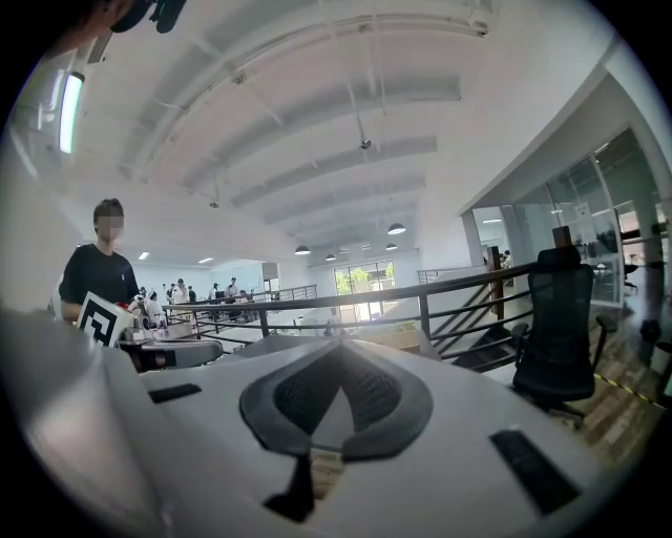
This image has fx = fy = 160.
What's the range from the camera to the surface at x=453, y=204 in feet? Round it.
10 feet.
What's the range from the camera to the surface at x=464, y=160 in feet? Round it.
7 feet.
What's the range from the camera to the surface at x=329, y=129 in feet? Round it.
8 feet.
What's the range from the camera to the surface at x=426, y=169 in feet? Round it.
12 feet.
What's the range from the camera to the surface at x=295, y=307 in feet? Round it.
4 feet.
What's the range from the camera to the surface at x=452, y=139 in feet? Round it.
7 feet.
